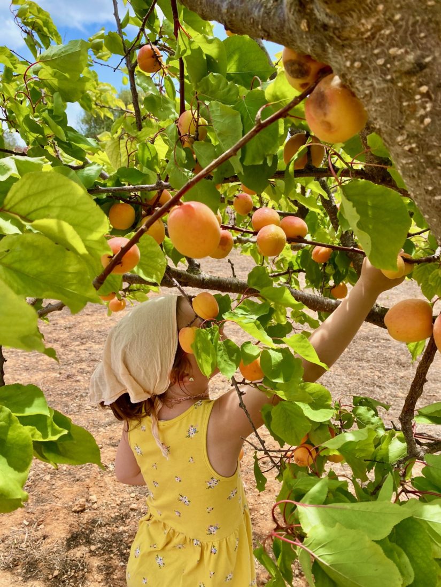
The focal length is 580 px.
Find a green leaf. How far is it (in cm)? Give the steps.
Location: (354, 516)
Endpoints: (299, 515), (407, 516)
Size in pixels = √((407 - 299)² + (516 - 515)²) = 108 px
Real size ≈ 9.5 cm
Distance from the camera = focal length · real size / size in pixels = 580 · 9.5 / 108 = 51.0 cm
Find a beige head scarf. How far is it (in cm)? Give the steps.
Location: (139, 356)
Endpoints: (108, 404), (163, 295)
Size in pixels = √((163 - 108)² + (404 - 295)²) = 122 px
Real size ≈ 21.3 cm
Distance from the camera = focal length · real size / size in pixels = 580 · 21.3 / 122 = 101.3 cm
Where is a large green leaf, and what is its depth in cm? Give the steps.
Location: (377, 221)
Endpoints: (358, 180), (395, 268)
Size in pixels = √((395 - 358)² + (268 - 180)²) = 95 px
Real size ≈ 7.7 cm
Distance from the camera = focal length · real size / size in pixels = 580 · 7.7 / 95 = 47.0 cm
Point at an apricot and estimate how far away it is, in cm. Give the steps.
Location: (334, 111)
Endpoints: (320, 80), (347, 140)
Size in pixels = √((347 - 320)² + (140 - 80)²) = 66 px
Real size ≈ 4.6 cm
Distance from the camera = focal length · real size / size in pixels = 580 · 4.6 / 66 = 40.4 cm
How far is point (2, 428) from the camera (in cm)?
47.4
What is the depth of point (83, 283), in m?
0.426
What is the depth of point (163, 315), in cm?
100.7
